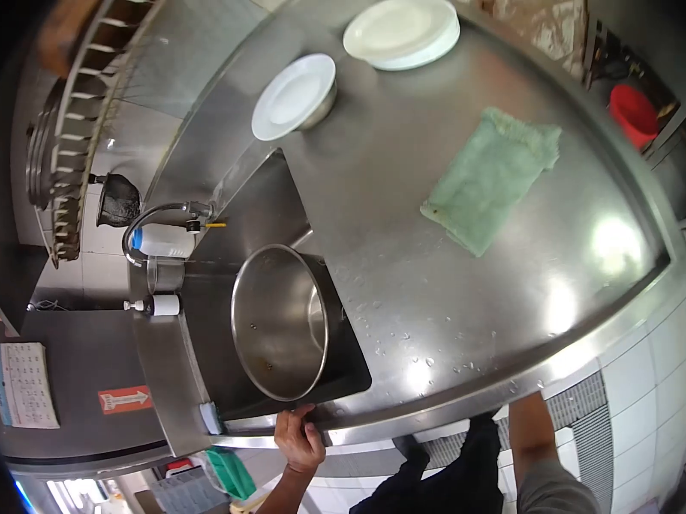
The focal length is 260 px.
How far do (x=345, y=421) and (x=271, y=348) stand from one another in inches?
16.71

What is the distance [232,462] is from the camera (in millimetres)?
1210

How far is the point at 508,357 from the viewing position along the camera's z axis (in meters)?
0.256

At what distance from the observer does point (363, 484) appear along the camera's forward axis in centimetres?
128.0

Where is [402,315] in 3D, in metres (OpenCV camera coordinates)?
(0.079, 0.078, 0.338)

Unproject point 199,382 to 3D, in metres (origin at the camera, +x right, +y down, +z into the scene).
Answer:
(-0.477, 0.400, 0.697)

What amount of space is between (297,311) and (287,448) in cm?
50.7

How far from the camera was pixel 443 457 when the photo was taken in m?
1.014

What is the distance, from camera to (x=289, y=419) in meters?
0.377

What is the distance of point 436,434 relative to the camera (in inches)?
38.41

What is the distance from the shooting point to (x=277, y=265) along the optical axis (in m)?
0.822

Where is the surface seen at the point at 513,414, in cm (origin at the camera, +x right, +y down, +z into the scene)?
(29.0, 26.9, 32.0)

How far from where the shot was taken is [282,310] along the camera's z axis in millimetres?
813

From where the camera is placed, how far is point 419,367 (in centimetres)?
31.6

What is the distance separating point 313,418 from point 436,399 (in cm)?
22.9

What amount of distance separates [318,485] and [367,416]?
1.831m

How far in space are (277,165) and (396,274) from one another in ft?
1.326
